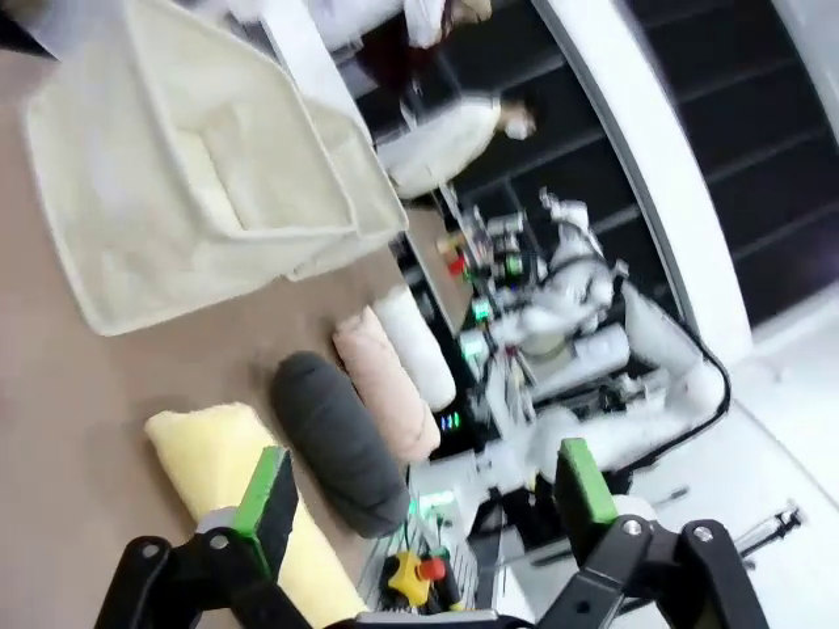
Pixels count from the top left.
1. What distance is the yellow towel at <207, 448> from the camera at?
27.6 centimetres
2. Am I right that the dark grey towel at <328, 425> is wider than 4 centimetres? Reply YES or NO.
YES
3. Where along the depth axis is the dark grey towel at <328, 425>, counting from the camera?
44.2 centimetres
